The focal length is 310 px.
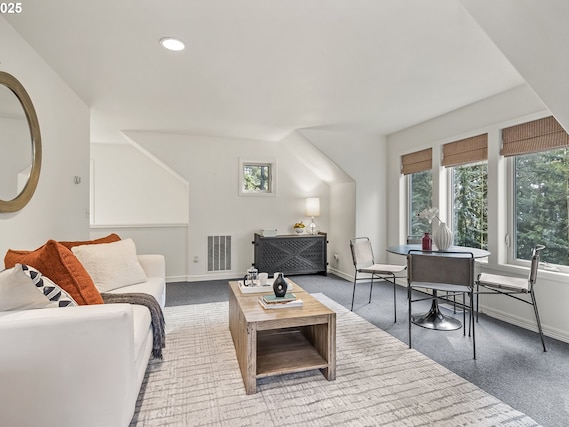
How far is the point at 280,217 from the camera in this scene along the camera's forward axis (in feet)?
18.1

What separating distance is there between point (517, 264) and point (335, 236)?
2.90 meters

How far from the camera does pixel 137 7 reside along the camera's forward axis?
185 centimetres

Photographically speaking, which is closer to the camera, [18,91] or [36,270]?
[36,270]

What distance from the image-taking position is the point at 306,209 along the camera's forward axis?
18.4 feet

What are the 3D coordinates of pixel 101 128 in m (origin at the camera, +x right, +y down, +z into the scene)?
(-2.60, -1.21, 4.55)

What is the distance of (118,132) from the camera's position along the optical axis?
476cm

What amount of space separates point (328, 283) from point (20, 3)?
4.33 m

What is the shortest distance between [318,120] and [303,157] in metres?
1.30

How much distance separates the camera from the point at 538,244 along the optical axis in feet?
9.42

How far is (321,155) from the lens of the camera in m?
4.81

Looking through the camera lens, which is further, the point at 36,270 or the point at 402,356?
the point at 402,356

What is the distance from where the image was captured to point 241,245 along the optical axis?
5.33 m

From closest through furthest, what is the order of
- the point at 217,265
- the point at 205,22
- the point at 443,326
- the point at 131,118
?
the point at 205,22 → the point at 443,326 → the point at 131,118 → the point at 217,265

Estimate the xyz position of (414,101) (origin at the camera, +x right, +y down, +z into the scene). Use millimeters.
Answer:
(1425, -1224, 3349)

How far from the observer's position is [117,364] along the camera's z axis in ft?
4.50

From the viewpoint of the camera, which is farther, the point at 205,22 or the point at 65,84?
the point at 65,84

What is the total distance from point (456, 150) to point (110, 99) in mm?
3963

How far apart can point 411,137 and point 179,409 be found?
4.23m

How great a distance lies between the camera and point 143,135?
4.82m

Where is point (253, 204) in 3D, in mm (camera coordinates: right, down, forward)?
(-525, -157, 5407)

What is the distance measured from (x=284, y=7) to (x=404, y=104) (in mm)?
2133

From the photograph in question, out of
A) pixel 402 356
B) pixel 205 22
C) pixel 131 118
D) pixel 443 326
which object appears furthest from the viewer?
pixel 131 118
